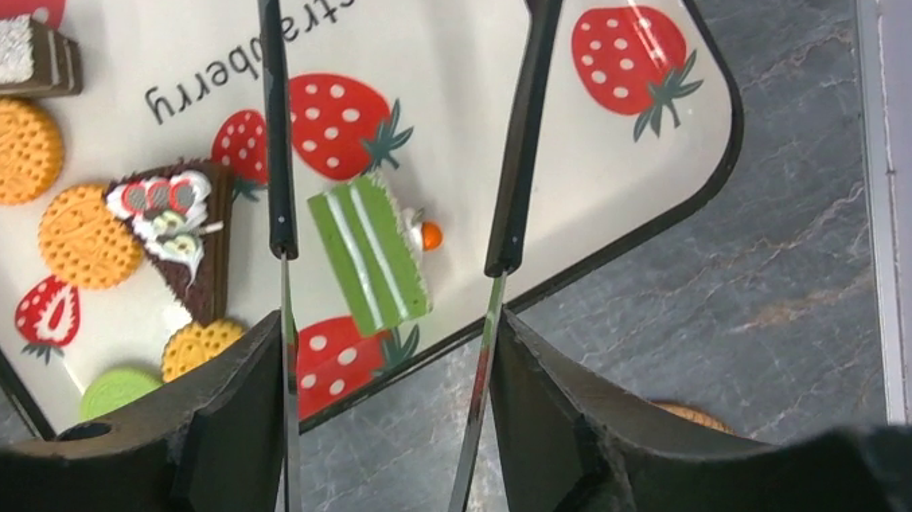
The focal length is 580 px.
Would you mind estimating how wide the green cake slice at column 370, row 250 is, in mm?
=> It measures about 34 mm.
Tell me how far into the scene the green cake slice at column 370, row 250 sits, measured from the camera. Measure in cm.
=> About 24.4 cm.
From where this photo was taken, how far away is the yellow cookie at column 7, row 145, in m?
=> The camera is 0.259 m from the yellow cookie at column 7, row 145.
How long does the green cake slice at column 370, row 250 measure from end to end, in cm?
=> Maybe 6.3 cm.
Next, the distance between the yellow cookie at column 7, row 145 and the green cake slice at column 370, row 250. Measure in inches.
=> About 6.7 in.
